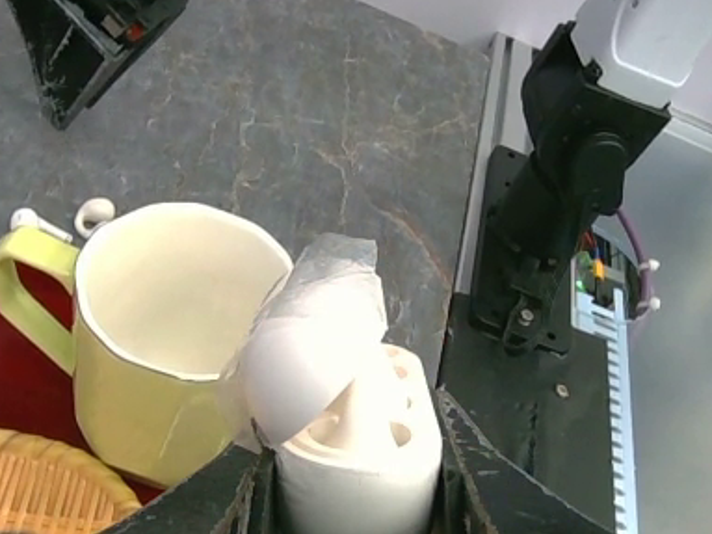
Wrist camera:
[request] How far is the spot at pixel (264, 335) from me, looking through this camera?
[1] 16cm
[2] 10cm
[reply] [2] 10cm
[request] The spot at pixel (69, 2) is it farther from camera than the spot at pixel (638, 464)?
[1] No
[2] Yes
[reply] [1] No
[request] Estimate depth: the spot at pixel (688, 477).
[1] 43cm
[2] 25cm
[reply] [1] 43cm
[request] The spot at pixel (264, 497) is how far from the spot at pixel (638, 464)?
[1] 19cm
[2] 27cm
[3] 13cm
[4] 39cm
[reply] [4] 39cm
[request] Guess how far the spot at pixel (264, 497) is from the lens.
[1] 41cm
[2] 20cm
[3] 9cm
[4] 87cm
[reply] [3] 9cm
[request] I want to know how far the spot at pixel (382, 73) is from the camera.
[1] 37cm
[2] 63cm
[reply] [2] 63cm
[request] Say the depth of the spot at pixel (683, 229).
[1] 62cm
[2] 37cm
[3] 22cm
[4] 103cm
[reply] [1] 62cm
